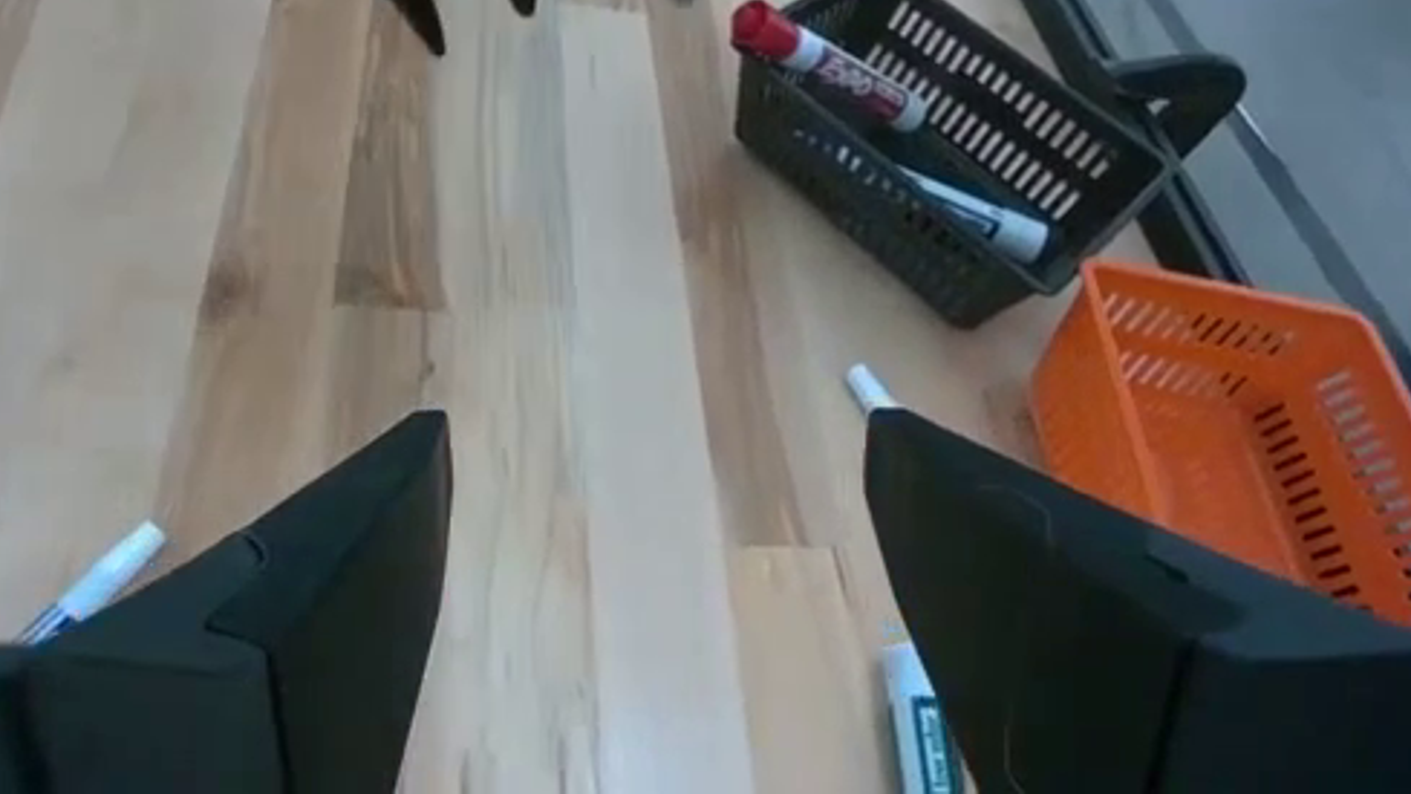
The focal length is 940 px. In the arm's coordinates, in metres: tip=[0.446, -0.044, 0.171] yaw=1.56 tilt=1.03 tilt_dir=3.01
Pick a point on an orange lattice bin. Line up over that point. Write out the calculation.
Orange lattice bin: at (1230, 420)
Where the gripper would land: (464, 758)
Offset right in the picture ≈ 0.291 m
Offset up in the picture ≈ 0.130 m
Picture right, in the arm's axes = (cos(yaw), sin(yaw)) = (cos(1.56), sin(1.56)) = (0.011, 1.000)
Picture up, in the arm's axes = (-sin(yaw), cos(yaw)) = (-1.000, 0.011)
Move = offset right × picture right + offset up × picture up = 0.291 × (0.011, 1.000) + 0.130 × (-1.000, 0.011) = (-0.127, 0.292) m
Goal = tip + move = (0.446, -0.044) + (-0.127, 0.292) = (0.319, 0.248) m
Length of the move = √((-0.127)² + 0.292²) = 0.318 m
Lined up already (within 0.02 m)? 0.318 ≥ 0.02, so no
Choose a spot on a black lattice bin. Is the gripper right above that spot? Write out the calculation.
Black lattice bin: at (1022, 142)
Where the gripper would land: (464, 758)
Offset right in the picture ≈ 0.224 m
Offset up in the picture ≈ 0.251 m
Picture right, in the arm's axes = (cos(yaw), sin(yaw)) = (cos(1.56), sin(1.56)) = (0.011, 1.000)
Picture up, in the arm's axes = (-sin(yaw), cos(yaw)) = (-1.000, 0.011)
Move = offset right × picture right + offset up × picture up = 0.224 × (0.011, 1.000) + 0.251 × (-1.000, 0.011) = (-0.249, 0.227) m
Goal = tip + move = (0.446, -0.044) + (-0.249, 0.227) = (0.197, 0.183) m
Length of the move = √((-0.249)² + 0.227²) = 0.337 m
Lined up (within 0.02 m)? 0.337 ≥ 0.02, so no
